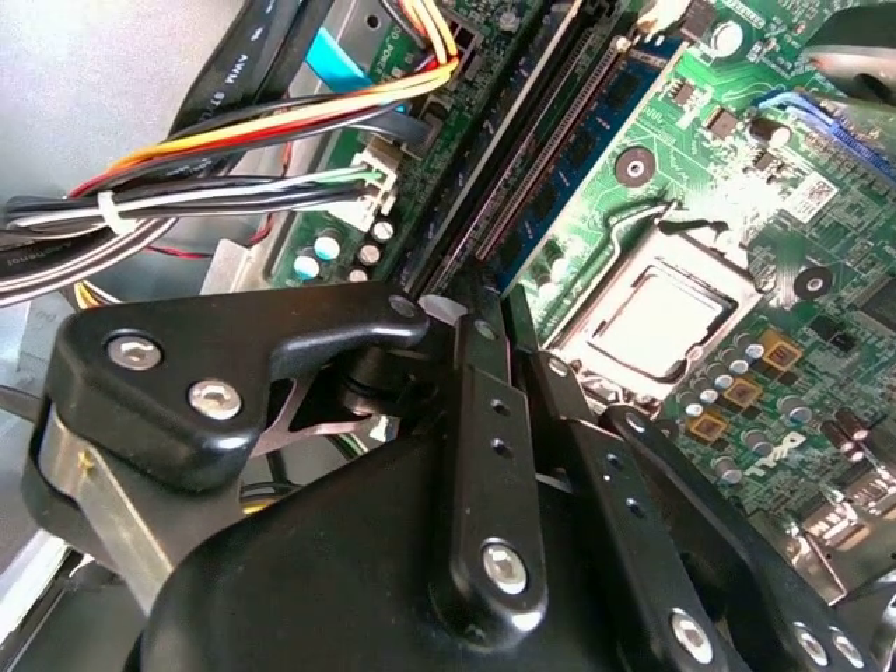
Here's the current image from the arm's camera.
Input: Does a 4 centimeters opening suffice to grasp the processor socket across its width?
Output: no
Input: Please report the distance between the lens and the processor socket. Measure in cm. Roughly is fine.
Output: 18 centimeters from the camera.
